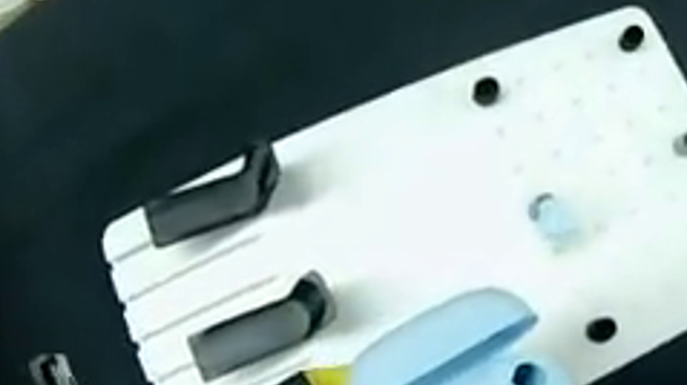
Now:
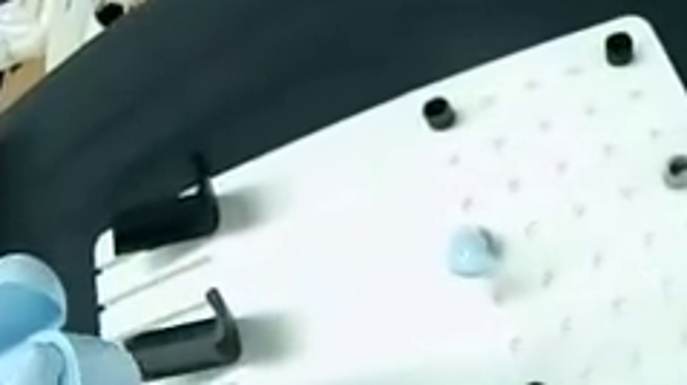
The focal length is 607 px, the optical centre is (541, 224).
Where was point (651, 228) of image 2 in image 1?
[671, 188]
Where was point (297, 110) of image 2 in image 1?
[325, 84]
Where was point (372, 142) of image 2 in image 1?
[418, 118]
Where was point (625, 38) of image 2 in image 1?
[637, 30]
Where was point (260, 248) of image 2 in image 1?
[317, 222]
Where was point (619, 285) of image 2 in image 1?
[652, 235]
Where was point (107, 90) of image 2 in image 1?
[75, 64]
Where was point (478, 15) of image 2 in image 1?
out of view
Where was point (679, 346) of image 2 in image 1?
out of view
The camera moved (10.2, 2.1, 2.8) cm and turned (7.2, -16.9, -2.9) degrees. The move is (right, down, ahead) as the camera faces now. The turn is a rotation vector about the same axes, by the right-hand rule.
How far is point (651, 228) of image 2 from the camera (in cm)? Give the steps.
Same point in image 1: (671, 188)
Lens distortion: small
Corrected for the turn = (671, 188) rotated by (-7.2, 16.9, 2.9) degrees = (878, 278)
Shift in x = 878 - 651 = 227 px
Pixels from centre = 878 - 541 = 337 px
Depth = (focal length * move right - pixels from centre * move ahead) / shift = (607 * 10.2 - 337 * 2.8) / 227 = (6191.4 - 943.6) / 227 = 5247.8 / 227 = 23.1 cm
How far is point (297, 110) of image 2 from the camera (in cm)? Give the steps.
Same point in image 1: (325, 84)
Lens distortion: too large to triangulate
Estimated depth: about 27.4 cm
